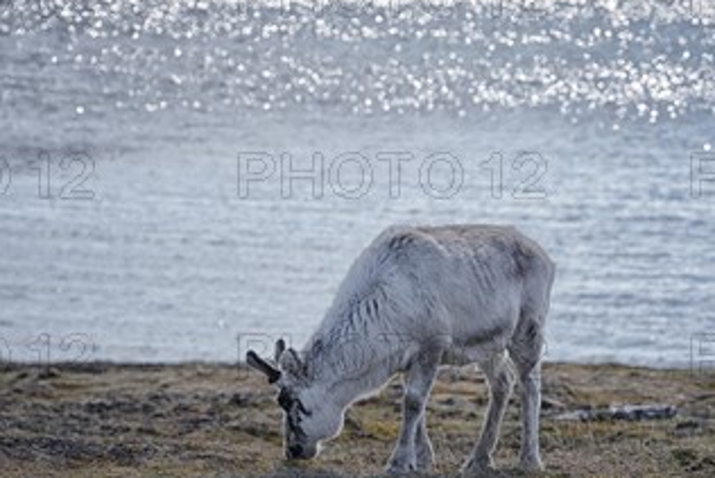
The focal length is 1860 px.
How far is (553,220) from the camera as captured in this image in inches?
2080

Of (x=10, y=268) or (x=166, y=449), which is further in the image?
(x=10, y=268)

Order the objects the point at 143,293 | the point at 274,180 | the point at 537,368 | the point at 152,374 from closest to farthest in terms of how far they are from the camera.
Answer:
the point at 537,368 < the point at 152,374 < the point at 143,293 < the point at 274,180

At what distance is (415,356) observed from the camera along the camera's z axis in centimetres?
2093

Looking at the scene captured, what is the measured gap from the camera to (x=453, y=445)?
24360mm

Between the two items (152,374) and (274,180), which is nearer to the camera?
(152,374)

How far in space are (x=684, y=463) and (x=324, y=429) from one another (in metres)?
4.67

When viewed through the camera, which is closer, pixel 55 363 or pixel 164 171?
pixel 55 363

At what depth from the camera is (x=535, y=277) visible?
71.6 feet

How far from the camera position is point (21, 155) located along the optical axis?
68960 mm

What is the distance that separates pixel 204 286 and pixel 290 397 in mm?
24395

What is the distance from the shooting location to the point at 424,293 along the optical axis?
20756mm

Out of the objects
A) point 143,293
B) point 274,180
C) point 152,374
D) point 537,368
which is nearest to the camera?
point 537,368

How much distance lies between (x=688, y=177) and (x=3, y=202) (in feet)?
73.7

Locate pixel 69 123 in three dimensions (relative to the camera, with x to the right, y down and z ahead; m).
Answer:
(-12.19, -4.88, 79.59)

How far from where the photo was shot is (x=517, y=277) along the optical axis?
21.6 metres

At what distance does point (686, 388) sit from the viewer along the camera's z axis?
102ft

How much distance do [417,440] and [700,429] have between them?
225 inches

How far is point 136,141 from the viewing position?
73.7m

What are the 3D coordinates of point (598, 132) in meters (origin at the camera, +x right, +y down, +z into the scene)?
(9.82, -4.34, 75.57)

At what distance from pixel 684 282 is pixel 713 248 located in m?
4.61

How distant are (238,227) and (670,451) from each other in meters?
30.4

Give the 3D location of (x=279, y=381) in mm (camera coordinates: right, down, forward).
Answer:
(-870, 1592, 20877)
